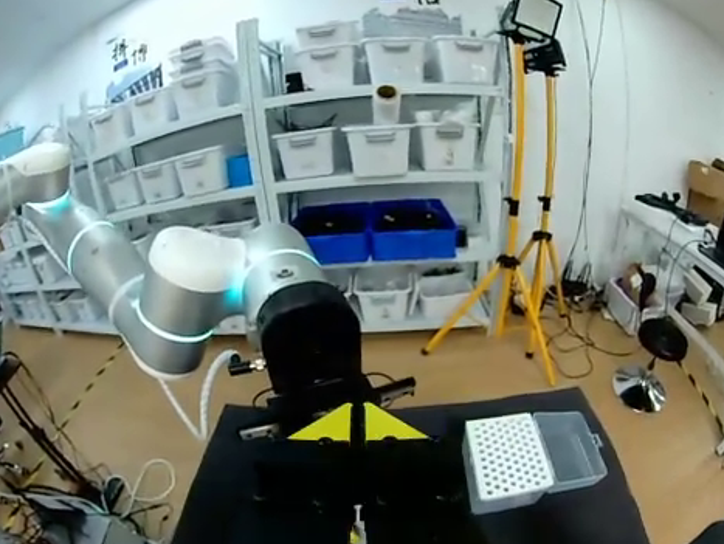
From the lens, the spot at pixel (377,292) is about 171 cm away.
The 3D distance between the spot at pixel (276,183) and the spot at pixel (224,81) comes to 68 cm.
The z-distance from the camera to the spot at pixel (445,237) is 151 cm.
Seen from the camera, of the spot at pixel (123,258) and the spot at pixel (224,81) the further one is the spot at pixel (224,81).
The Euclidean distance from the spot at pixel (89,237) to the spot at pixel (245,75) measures 129 cm.
